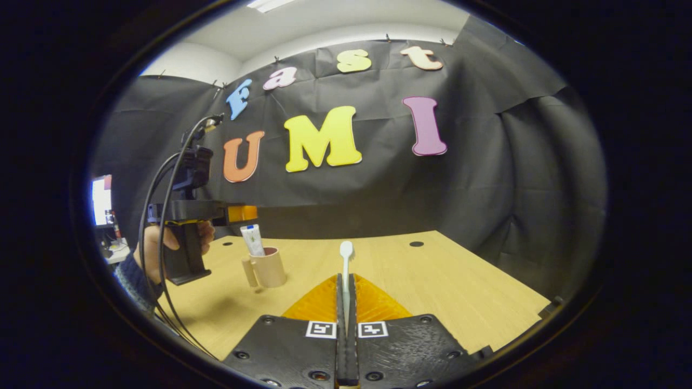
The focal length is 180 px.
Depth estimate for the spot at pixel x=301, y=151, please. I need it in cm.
75.5 centimetres
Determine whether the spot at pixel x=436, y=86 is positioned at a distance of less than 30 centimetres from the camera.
Nope
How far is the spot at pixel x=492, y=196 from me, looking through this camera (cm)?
55.6 centimetres
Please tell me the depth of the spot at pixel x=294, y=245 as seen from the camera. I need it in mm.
701 millimetres
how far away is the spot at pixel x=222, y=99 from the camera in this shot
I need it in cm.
87.1 centimetres
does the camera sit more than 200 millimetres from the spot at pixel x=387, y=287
Yep
